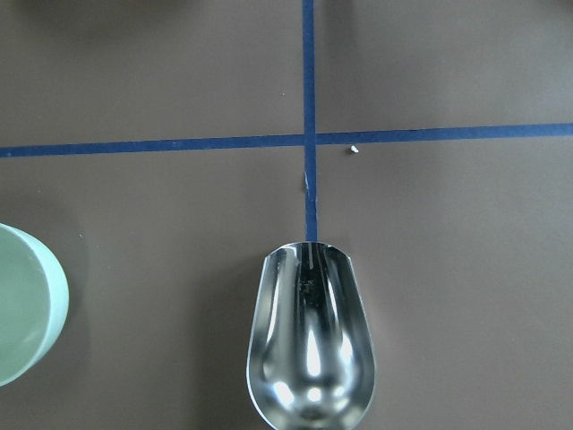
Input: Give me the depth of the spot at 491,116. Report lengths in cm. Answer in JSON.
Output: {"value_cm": 35}
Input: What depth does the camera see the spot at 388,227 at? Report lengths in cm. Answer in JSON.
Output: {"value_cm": 35}
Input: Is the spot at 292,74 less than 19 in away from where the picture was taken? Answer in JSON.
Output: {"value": true}
